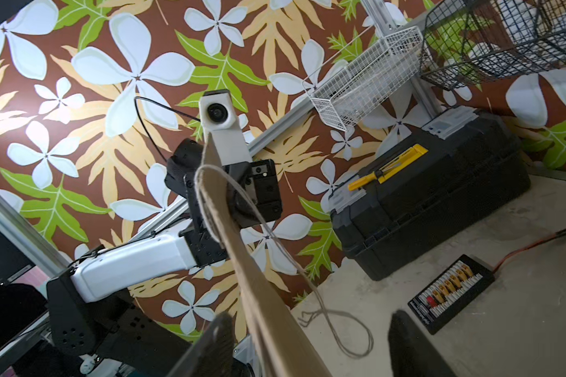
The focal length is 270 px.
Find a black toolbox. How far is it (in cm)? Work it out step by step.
Position in the image: (469, 174)
Edge pixels: (340, 239), (513, 134)
Apparent span = sqrt((513 - 340)^2 + (239 - 134)^2) = 202 px
True span: about 39.8 cm
Distance = focal length * true span / apparent span = 270 * 39.8 / 202 = 53.2 cm
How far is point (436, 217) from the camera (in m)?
0.582
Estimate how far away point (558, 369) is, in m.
0.333
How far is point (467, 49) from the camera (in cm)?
58.9
